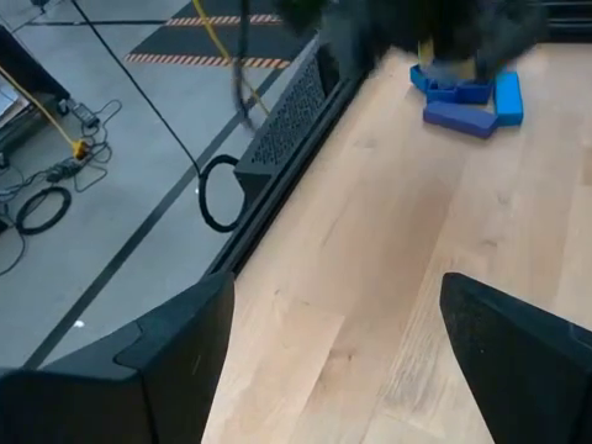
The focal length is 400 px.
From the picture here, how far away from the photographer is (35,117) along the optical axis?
2.52m

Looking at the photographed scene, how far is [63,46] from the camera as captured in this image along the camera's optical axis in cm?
345.5

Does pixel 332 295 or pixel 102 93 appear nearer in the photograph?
pixel 332 295

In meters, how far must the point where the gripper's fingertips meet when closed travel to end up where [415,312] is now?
0.22

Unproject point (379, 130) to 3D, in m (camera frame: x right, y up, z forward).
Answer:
(0.095, 0.105, 0.456)

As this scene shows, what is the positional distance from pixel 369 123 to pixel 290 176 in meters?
0.12

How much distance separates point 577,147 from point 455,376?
25.5 centimetres

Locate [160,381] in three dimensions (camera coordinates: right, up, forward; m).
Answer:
(-0.022, -0.026, 0.064)

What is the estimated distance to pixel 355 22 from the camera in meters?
0.27

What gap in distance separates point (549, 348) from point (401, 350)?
0.24 meters

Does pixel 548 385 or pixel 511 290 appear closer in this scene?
pixel 548 385

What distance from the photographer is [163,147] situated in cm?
209.7

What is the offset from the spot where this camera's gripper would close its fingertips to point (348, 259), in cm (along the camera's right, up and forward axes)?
(3.5, -1.3, 24.7)

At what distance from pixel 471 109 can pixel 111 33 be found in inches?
145.52

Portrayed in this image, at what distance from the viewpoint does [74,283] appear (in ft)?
5.40

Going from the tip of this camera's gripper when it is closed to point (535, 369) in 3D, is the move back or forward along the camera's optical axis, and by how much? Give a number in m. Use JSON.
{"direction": "back", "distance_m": 0.040}

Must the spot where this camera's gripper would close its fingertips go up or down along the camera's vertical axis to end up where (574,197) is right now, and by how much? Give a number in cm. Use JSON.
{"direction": "up", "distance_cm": 4.1}

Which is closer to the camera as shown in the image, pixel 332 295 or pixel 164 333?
pixel 164 333

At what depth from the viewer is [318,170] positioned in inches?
17.27

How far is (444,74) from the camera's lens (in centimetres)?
28.3

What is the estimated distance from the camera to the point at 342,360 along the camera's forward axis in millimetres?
299

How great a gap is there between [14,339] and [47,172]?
3.370ft

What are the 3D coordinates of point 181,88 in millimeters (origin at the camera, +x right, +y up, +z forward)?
(-692, 813, 2441)

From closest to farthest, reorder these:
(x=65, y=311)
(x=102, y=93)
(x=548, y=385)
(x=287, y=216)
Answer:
(x=548, y=385) → (x=287, y=216) → (x=65, y=311) → (x=102, y=93)

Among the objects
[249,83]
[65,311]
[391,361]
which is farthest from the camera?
[249,83]

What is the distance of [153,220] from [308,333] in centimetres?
158.1

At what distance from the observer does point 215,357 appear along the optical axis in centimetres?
8.9
